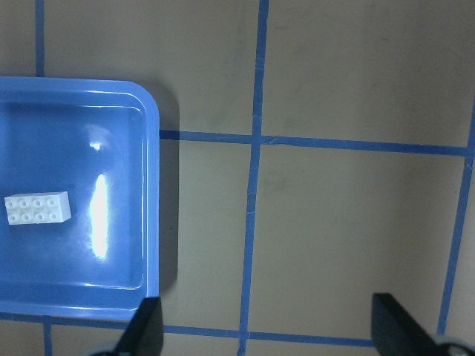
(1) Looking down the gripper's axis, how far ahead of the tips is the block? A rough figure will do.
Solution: about 225 mm
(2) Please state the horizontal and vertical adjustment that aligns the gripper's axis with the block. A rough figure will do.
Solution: left by 243 mm; up by 2 mm
